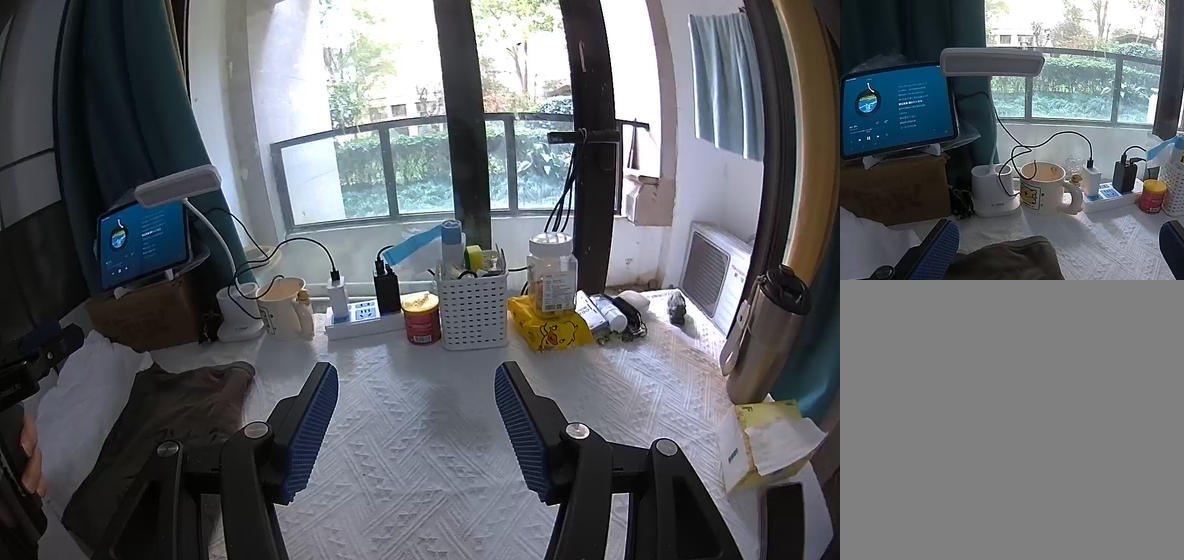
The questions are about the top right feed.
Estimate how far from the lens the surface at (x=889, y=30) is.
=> 17.8 inches
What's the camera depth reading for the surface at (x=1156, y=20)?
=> 20.5 inches
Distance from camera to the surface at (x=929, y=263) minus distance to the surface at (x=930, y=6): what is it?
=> -12.6 inches
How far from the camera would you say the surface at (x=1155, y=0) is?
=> 19.4 inches
